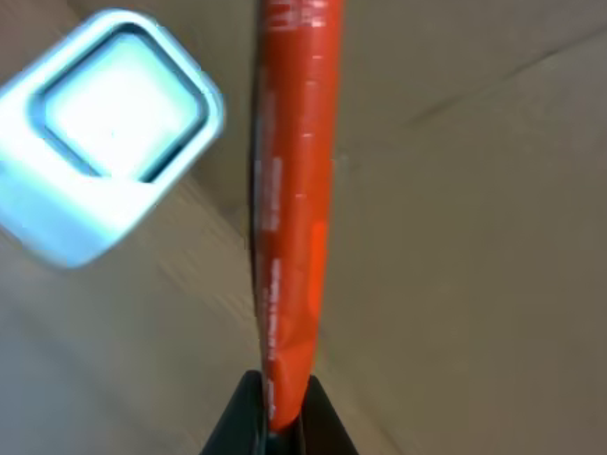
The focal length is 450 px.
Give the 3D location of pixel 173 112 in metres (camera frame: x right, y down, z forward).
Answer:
(-0.073, -0.064, 0.251)

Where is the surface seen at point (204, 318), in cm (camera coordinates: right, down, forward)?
(-7.1, 6.6, 32.2)

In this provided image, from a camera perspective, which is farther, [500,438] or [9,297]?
[500,438]

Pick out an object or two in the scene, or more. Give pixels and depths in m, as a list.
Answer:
- red stick packet (295, 191): 0.066 m
- white scanner (88, 129): 0.225 m

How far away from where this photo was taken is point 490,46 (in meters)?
0.225

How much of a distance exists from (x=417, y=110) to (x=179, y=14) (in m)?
0.165

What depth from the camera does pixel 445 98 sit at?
249 mm

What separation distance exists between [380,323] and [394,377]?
63 millimetres

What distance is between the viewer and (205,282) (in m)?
0.332

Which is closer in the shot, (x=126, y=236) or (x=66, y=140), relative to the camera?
(x=66, y=140)

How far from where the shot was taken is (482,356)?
1.119 feet

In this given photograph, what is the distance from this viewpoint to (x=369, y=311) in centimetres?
36.4

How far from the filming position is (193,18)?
11.31 inches

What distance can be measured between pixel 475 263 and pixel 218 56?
21.6 cm

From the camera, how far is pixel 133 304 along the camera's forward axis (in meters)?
0.286

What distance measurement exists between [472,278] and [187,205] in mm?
210

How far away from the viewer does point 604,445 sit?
1.117 ft

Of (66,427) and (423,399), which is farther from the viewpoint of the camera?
(423,399)
